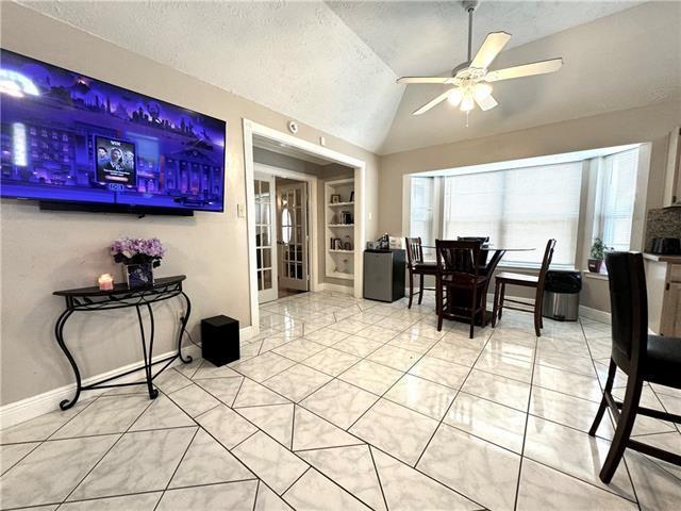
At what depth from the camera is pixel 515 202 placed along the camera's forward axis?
412cm

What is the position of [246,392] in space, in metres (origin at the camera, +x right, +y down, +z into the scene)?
(-0.67, 0.97, 1.86)

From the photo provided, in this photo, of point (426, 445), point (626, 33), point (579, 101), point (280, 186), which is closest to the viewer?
point (426, 445)

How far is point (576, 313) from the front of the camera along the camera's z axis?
3260 millimetres

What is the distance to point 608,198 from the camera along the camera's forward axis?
3.40m

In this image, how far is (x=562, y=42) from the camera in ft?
8.40

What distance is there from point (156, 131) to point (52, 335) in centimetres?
152

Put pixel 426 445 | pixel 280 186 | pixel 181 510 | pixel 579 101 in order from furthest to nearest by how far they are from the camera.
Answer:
pixel 280 186, pixel 579 101, pixel 426 445, pixel 181 510

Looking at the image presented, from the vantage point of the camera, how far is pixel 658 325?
244 cm

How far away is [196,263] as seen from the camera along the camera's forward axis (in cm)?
233

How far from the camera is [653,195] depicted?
2.74m

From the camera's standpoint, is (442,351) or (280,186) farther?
(280,186)

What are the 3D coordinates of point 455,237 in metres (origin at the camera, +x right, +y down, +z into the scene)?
(2.05, -0.31, 4.68)

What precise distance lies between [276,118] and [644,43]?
3.49m

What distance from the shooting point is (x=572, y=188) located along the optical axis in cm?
367

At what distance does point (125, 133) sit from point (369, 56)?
249 cm

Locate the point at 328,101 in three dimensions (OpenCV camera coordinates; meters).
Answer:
(-0.14, -1.82, 3.11)

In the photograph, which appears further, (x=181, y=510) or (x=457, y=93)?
(x=457, y=93)

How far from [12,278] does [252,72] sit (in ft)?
7.54

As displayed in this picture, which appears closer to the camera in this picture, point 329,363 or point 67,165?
point 67,165

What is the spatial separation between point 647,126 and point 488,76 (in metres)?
2.08

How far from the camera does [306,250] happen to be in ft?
15.9

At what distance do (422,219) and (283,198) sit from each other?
2.64 meters
